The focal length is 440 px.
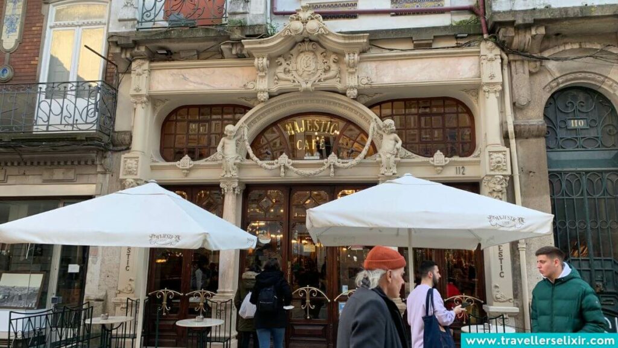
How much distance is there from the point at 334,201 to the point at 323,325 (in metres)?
4.34

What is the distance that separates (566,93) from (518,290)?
3.94 m

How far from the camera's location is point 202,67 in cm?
914

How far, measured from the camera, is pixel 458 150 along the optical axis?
887cm

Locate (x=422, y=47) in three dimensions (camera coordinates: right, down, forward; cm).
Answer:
(223, -249, 873)

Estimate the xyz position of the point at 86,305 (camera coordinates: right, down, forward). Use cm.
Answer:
(-426, 251, 849)

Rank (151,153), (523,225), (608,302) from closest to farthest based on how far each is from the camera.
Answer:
(523,225)
(608,302)
(151,153)

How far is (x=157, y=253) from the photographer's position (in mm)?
9062

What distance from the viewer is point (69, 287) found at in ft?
29.4

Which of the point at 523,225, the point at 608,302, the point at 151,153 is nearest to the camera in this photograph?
the point at 523,225

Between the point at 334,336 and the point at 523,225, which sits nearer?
the point at 523,225

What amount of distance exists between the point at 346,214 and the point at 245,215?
194 inches

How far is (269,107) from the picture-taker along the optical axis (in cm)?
908

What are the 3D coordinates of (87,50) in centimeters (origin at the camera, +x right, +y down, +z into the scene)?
(-498, -278, 998)

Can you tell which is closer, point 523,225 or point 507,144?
point 523,225

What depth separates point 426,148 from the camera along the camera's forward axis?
8.94 metres

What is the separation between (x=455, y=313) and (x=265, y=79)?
599 cm

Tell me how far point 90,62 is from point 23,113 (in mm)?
1754

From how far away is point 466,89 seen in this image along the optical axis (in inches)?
339

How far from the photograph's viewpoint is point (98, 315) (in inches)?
333

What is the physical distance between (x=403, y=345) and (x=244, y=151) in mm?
6750

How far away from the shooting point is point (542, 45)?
27.8 feet

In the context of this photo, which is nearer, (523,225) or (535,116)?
(523,225)
